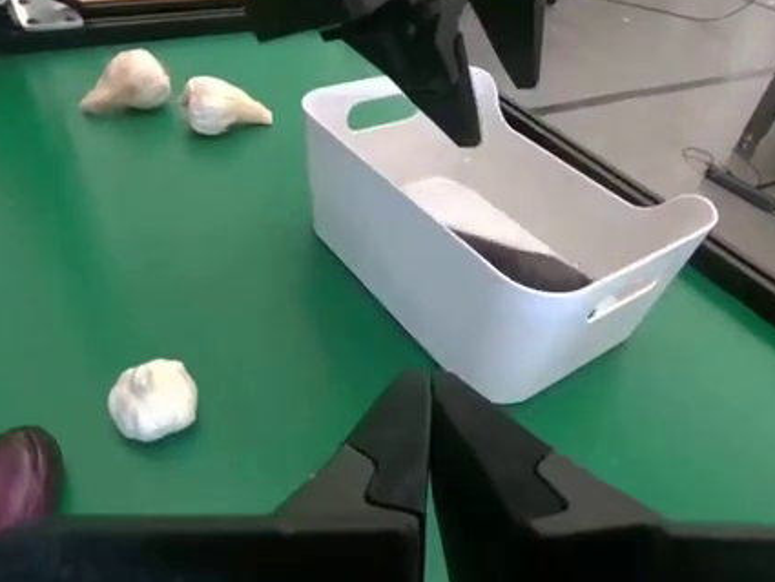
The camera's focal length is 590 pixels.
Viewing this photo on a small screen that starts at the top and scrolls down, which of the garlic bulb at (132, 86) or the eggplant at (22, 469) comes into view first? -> the garlic bulb
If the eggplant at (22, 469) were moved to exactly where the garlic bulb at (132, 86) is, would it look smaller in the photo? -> yes
